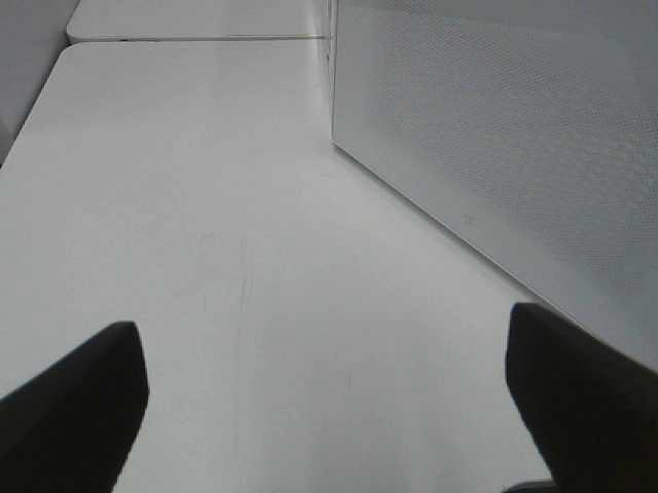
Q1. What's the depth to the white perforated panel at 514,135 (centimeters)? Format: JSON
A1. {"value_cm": 35.9}

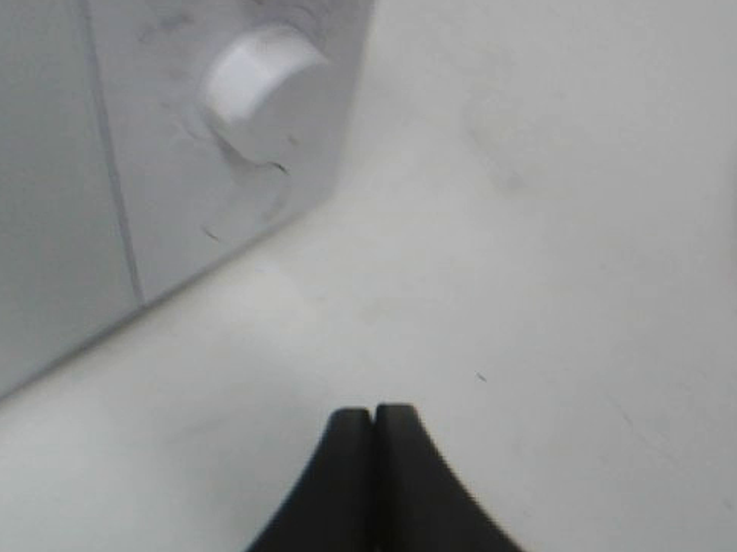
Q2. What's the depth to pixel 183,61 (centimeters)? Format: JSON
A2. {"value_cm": 18.6}

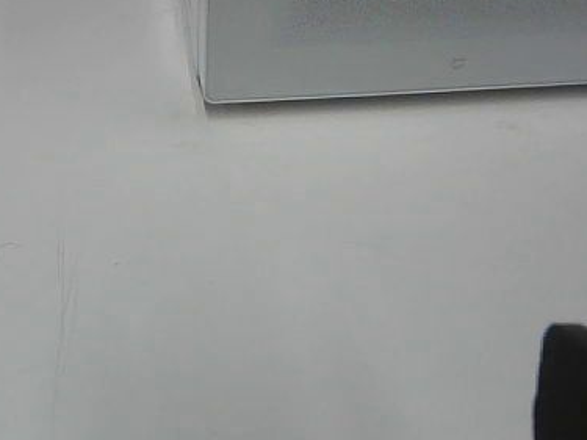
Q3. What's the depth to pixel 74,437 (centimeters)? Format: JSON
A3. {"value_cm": 37.2}

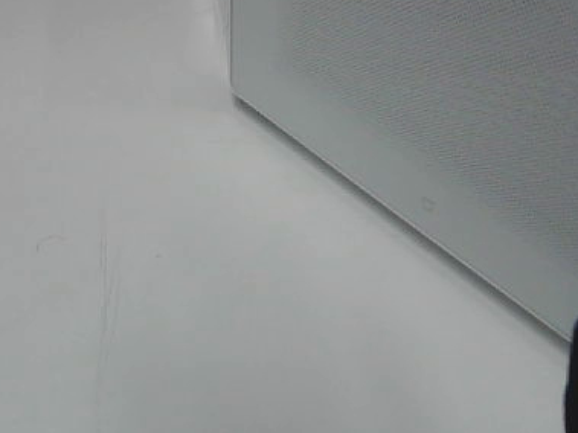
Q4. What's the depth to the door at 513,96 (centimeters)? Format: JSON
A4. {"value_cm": 36.1}

